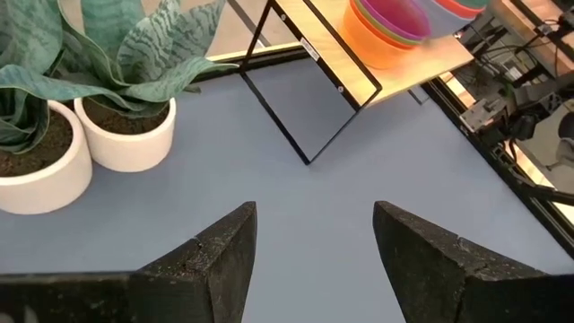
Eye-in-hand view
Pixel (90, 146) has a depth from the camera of 0.314 meters.
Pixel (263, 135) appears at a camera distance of 0.463 meters.
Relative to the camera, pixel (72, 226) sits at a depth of 0.301 meters.
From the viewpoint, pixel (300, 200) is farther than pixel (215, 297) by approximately 0.369 meters.
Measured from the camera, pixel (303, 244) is 0.400 meters away.
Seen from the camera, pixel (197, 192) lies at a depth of 0.374 meters.
